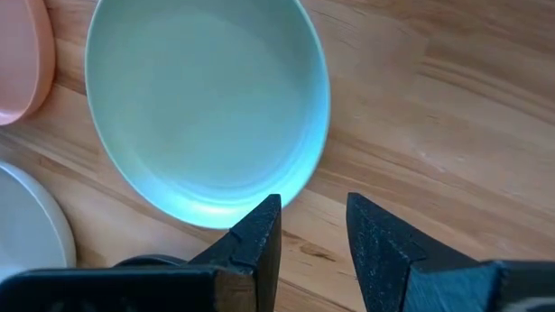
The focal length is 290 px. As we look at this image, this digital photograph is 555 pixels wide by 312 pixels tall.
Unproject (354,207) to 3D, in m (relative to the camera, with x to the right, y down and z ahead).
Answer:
(0.024, 0.016, 0.091)

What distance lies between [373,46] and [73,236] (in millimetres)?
389

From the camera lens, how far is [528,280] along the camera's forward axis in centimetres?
3.4

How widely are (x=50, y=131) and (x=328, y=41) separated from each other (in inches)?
12.14

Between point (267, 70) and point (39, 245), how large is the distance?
1.271ft

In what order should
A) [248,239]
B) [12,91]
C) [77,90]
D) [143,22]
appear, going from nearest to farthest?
[248,239] → [143,22] → [77,90] → [12,91]

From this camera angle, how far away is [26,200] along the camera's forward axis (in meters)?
0.37

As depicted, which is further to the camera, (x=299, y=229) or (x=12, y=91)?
(x=12, y=91)

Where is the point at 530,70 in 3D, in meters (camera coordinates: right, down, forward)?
(0.147, -0.050, 0.164)

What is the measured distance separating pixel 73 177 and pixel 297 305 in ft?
0.90

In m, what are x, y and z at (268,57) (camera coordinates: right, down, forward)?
(-0.006, -0.071, 0.211)

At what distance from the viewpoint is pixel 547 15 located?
155mm

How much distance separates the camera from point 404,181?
0.21m

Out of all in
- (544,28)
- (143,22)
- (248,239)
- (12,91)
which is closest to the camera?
(248,239)

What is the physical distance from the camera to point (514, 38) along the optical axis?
0.534 feet

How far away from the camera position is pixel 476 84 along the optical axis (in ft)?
0.57

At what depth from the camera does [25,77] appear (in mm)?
311

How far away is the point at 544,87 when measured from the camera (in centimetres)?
16.4

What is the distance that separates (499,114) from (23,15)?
16.23 inches

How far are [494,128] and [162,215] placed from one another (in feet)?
0.94

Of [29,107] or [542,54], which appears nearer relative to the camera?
[542,54]

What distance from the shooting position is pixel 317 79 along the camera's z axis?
0.19 meters
